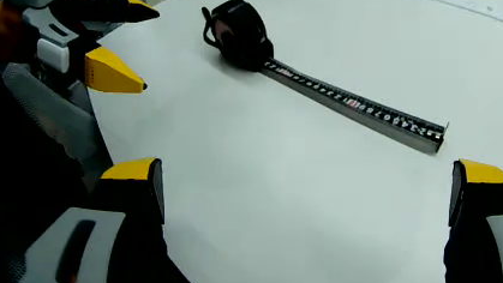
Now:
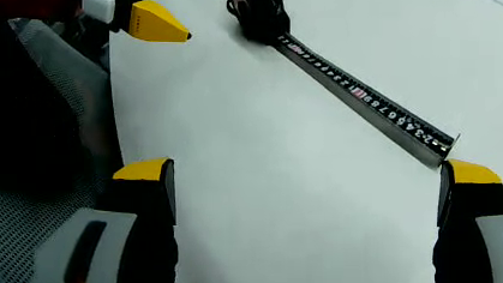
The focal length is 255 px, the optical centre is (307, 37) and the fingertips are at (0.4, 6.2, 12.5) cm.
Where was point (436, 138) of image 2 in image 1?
[429, 129]
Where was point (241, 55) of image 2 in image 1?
[229, 84]
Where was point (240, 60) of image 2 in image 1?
[228, 88]
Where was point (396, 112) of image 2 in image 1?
[390, 114]
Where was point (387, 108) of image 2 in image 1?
[381, 112]
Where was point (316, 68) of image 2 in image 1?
[307, 88]
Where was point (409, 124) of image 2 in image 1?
[404, 122]
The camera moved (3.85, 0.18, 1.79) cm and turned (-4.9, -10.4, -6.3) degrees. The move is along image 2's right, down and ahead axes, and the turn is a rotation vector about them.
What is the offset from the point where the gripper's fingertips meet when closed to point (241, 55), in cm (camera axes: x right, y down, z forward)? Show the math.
Match in image 1: (229, 84)
Lens distortion: small
With the camera's turn undone = (229, 84) rotated by (4.9, 10.4, 6.3) degrees = (275, 54)
Parallax in x = 275 − 241 = 34 px
Pixels from centre = 275 − 307 = -32 px
Depth = (focal length × move right − pixels from centre × move ahead) ÷ parallax = (255 × 3.85 − (-32) × 1.79) ÷ 34 = (981.75 − (-57.28)) ÷ 34 = 1039.03 ÷ 34 = 30.6 cm
Right of the camera = (x − centre x) × depth ÷ focal length = (241 − 307) × 30.6 ÷ 255 = -7.9 cm
Down from the camera = (y − centre y) × depth ÷ focal length = (55 − 37) × 30.6 ÷ 255 = 2.2 cm
Offset = (right, down, depth) − fingertips = (-7.9, 2.2, 30.6) − (0.4, 6.2, 12.5) = (-8.3, -4.0, 18.1) cm
Between the fingers? no
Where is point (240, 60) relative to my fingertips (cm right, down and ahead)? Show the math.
Match in image 1: (228, 88)
Lens distortion: small
With the camera's turn undone = (228, 88) rotated by (4.9, 10.4, 6.3) degrees = (273, 58)
Parallax in x = 273 − 240 = 33 px
Pixels from centre = 273 − 307 = -34 px
Depth = (focal length × move right − pixels from centre × move ahead) ÷ parallax = (255 × 3.85 − (-34) × 1.79) ÷ 33 = (981.75 − (-60.86)) ÷ 33 = 1042.61 ÷ 33 = 31.6 cm
Right of the camera ≈ -8.5 cm
Down from the camera ≈ 2.9 cm
Offset = (right, down, depth) − fingertips = (-8.5, 2.9, 31.6) − (0.4, 6.2, 12.5) = (-8.9, -3.3, 19.1) cm
Between the fingers? no
